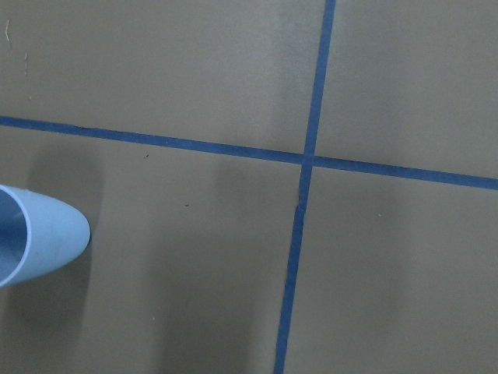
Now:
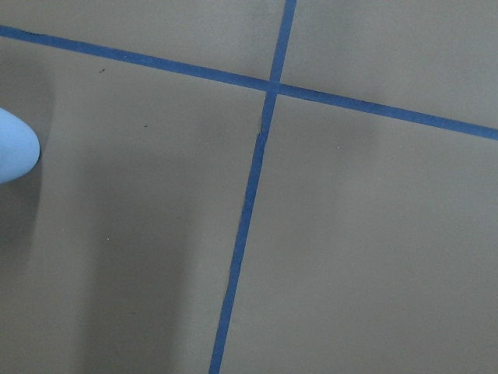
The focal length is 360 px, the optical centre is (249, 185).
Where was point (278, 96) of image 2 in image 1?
[313, 168]
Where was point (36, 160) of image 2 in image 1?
[86, 244]
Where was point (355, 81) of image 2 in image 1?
[390, 148]
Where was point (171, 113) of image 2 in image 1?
[211, 191]
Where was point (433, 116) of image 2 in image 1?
[475, 177]
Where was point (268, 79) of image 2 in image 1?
[302, 152]
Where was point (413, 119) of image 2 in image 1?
[455, 182]
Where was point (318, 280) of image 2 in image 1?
[371, 357]
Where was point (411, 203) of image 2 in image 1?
[464, 270]
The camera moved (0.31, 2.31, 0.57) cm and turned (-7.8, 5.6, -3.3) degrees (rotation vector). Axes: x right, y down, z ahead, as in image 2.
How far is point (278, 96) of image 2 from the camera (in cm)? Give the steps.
Same point in image 1: (313, 168)
Lens distortion: small
With the camera's turn undone = (313, 168) rotated by (7.8, -5.6, 3.3) degrees = (280, 122)
Shift in y = 122 − 96 = 26 px
Pixels from centre = 122 − 185 = -63 px
Depth = (focal length × move down − pixels from centre × move ahead) ÷ shift = (360 × 2.31 − (-63) × 0.57) ÷ 26 = (831.6 − (-35.91)) ÷ 26 = 867.51 ÷ 26 = 33.4 cm
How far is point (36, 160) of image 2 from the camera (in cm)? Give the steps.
Same point in image 1: (86, 244)
Lens distortion: small
With the camera's turn undone = (86, 244) rotated by (7.8, -5.6, 3.3) degrees = (42, 185)
Shift in y = 185 − 160 = 25 px
Pixels from centre = 185 − 185 = 0 px
Depth = (focal length × move down − pixels from centre × move ahead) ÷ shift = (360 × 2.31 − 0 × 0.57) ÷ 25 = (831.6 − 0) ÷ 25 = 831.6 ÷ 25 = 33.3 cm
